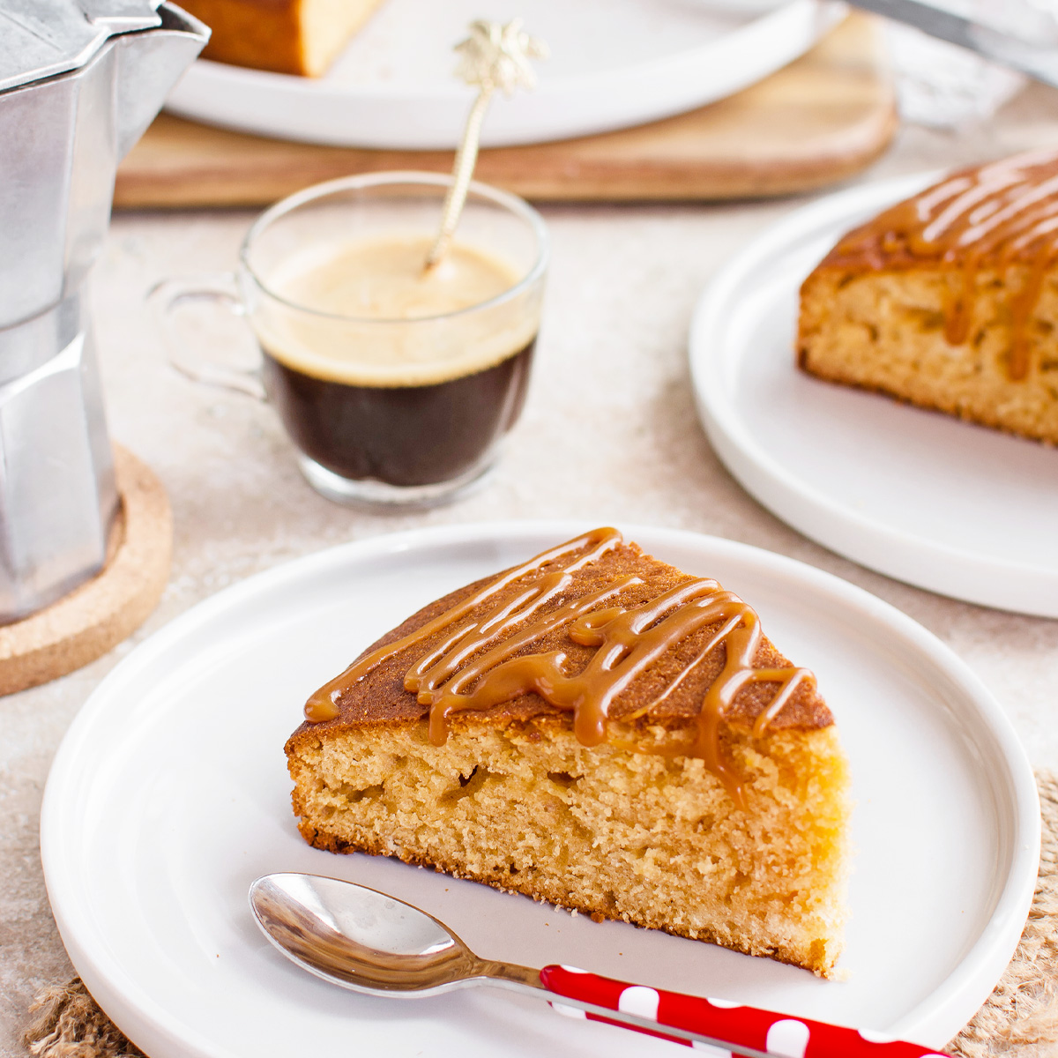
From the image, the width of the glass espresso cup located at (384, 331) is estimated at 0.080 metres.
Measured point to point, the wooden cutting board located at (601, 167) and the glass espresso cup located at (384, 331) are 0.154 metres apart.
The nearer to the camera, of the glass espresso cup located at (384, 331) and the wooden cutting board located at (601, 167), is the glass espresso cup.
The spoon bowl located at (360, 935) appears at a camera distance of 0.279 metres.
